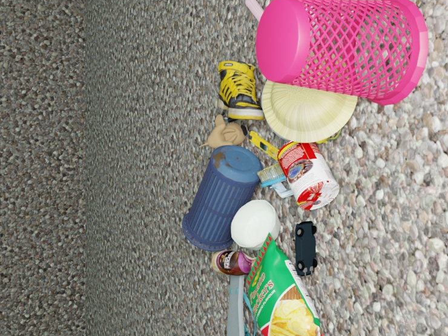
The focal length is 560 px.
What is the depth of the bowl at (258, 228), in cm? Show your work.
Endpoints: (255, 199), (255, 250)
Real size: about 11.5 cm
Size in the image = 250 - 199 = 51 px
Depth = focal length * real size / size in the image = 560 * 11.5 / 51 = 126.3 cm
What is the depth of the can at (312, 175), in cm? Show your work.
Endpoints: (292, 141), (323, 206)
Real size: about 14.1 cm
Size in the image = sqrt((323 - 292)^2 + (206 - 141)^2) = 72 px
Depth = focal length * real size / size in the image = 560 * 14.1 / 72 = 109.7 cm
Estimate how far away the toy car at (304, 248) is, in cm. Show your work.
Endpoints: (305, 221), (306, 275)
Real size: about 11.0 cm
Size in the image = sqrt((306 - 305)^2 + (275 - 221)^2) = 54 px
Depth = focal length * real size / size in the image = 560 * 11.0 / 54 = 114.1 cm
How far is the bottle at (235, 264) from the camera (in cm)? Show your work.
Endpoints: (211, 260), (252, 264)
Real size: about 10.0 cm
Size in the image = sqrt((252 - 211)^2 + (264 - 260)^2) = 41 px
Depth = focal length * real size / size in the image = 560 * 10.0 / 41 = 136.6 cm
